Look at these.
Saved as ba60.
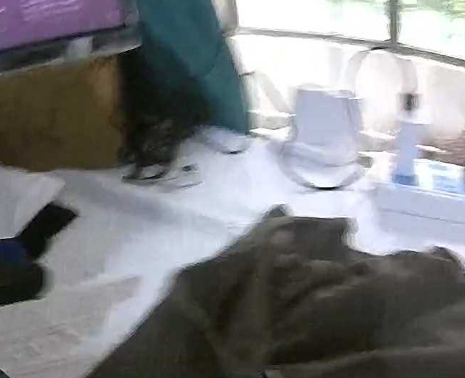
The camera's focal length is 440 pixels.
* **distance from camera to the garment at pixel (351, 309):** 9.9 inches.
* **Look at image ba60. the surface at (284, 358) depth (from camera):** 9.6 inches.
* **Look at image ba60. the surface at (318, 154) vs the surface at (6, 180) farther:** The surface at (318, 154).
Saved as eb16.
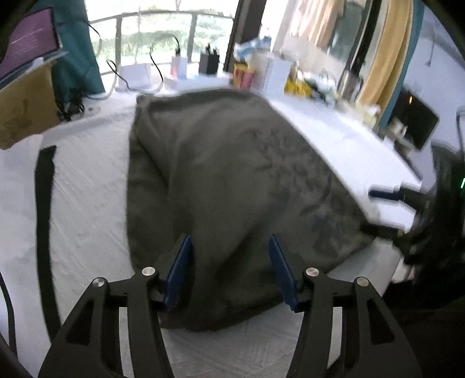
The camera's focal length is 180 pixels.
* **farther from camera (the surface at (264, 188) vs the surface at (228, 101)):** The surface at (228, 101).
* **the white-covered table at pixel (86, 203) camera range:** 5.3 inches.
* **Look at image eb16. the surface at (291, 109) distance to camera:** 15.6 inches.
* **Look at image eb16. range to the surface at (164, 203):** 5.9 inches.
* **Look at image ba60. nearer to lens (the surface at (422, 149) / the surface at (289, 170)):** The surface at (422, 149).
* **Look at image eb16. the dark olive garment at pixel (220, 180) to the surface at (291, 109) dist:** 13.4 inches.
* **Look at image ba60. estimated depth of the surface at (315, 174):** 18.1 inches.
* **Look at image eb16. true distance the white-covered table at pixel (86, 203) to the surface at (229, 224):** 5.6 inches.
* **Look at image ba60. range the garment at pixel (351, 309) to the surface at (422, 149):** 8.2 inches.
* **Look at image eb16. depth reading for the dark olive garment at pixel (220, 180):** 6.3 inches.
